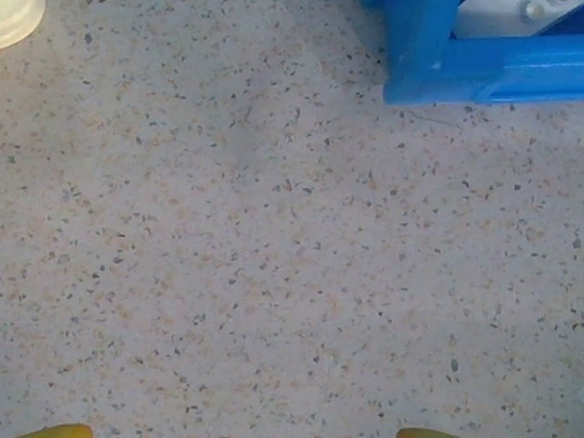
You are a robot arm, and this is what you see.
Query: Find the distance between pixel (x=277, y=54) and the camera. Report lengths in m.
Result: 0.287
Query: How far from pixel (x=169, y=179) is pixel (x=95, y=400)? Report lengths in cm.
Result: 10.6
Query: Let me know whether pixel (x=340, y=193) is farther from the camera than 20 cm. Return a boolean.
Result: True
